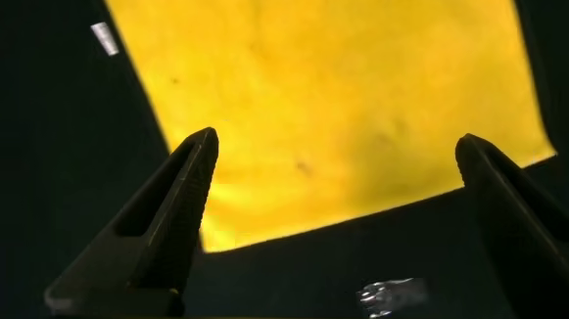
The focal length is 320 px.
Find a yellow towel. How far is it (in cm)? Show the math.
Location: (340, 84)
Endpoints: (161, 125), (518, 30)
Apparent size = sqrt((518 - 161)^2 + (125 - 30)^2) = 369 px
Real size: about 28.4 cm
Distance from the camera = focal length * real size / apparent size = 320 * 28.4 / 369 = 24.6 cm
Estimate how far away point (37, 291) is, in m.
0.32
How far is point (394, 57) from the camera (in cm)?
23.5
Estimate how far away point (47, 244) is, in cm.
31.0
